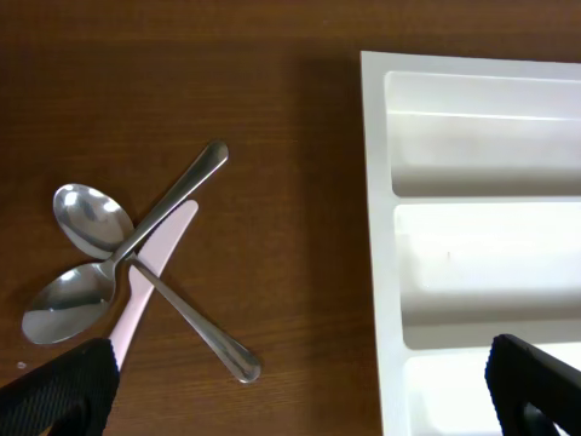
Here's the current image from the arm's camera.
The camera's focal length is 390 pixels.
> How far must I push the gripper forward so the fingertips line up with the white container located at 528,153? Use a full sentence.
The fingertips would draw even with the white container located at 528,153 after a forward move of 26.7 cm.
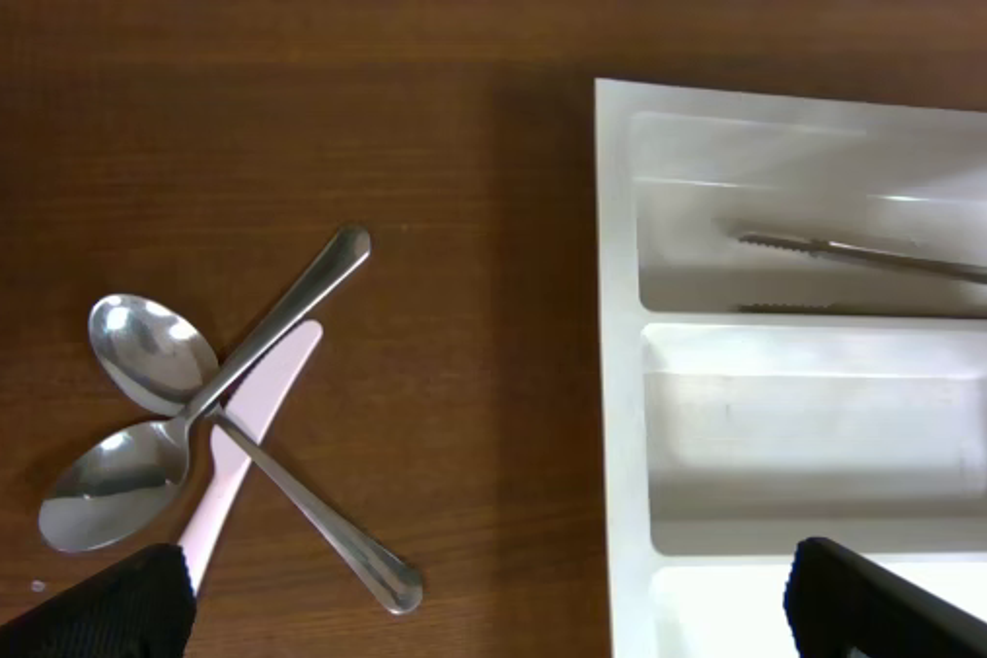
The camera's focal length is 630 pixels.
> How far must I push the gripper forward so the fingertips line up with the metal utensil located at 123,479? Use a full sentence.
The fingertips would draw even with the metal utensil located at 123,479 after a forward move of 14.6 cm.
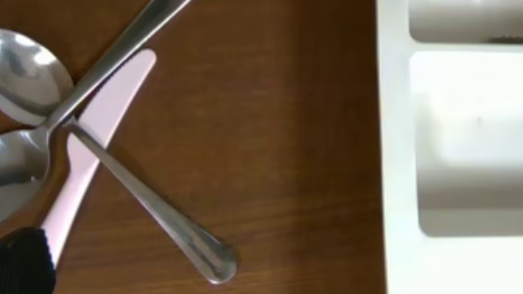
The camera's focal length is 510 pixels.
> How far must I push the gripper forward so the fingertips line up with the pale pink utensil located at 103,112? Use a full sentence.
The fingertips would draw even with the pale pink utensil located at 103,112 after a forward move of 18.1 cm.
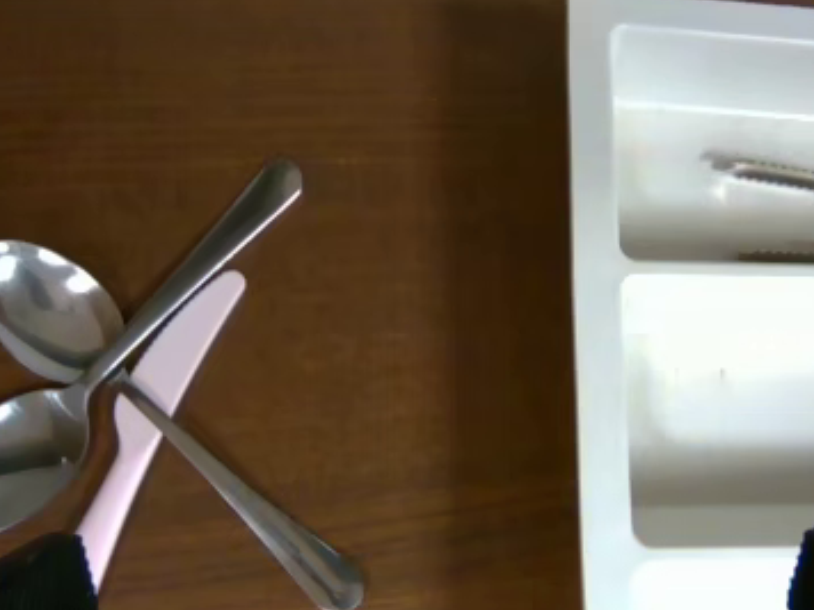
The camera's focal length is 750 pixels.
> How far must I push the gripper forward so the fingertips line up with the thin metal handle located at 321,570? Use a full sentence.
The fingertips would draw even with the thin metal handle located at 321,570 after a forward move of 14.0 cm.
